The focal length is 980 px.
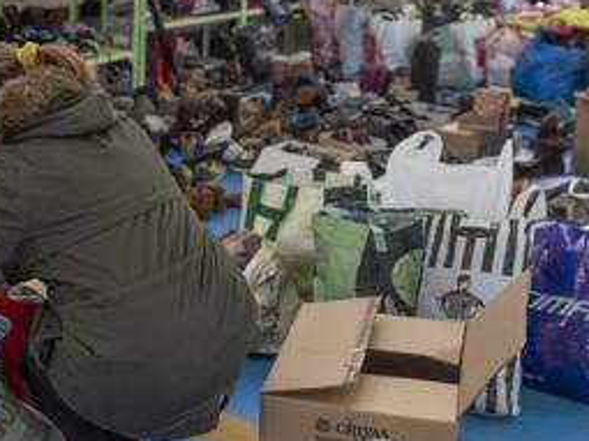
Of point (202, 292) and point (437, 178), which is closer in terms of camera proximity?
point (202, 292)

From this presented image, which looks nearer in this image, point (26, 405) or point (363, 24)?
point (26, 405)

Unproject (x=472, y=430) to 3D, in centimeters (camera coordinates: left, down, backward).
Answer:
(-48, 57, -285)

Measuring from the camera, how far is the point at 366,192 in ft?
10.3

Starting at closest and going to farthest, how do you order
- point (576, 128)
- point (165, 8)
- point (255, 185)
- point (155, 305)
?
point (155, 305) → point (255, 185) → point (576, 128) → point (165, 8)

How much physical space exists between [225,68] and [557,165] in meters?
2.32

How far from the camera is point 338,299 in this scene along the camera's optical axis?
2.94 m

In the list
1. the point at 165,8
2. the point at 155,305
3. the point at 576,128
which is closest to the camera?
the point at 155,305

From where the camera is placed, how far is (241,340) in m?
2.27

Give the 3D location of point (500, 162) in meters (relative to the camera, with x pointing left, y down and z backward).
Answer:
(-0.62, -0.18, -3.18)

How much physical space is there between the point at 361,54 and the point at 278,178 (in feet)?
11.5

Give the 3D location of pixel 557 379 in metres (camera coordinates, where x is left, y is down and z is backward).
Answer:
(-0.74, 0.46, -3.03)

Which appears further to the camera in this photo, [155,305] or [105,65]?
[105,65]

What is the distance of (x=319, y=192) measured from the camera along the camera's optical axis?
126 inches

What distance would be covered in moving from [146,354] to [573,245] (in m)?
1.40

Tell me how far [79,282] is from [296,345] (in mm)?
682

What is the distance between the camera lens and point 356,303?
8.77 feet

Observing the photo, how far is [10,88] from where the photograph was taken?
196 cm

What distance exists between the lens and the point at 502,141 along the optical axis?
4755 millimetres

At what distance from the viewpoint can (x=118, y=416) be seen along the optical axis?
214cm

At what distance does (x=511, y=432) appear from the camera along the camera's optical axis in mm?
2849

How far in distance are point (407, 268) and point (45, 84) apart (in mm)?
1307

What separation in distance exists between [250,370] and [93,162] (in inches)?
50.0
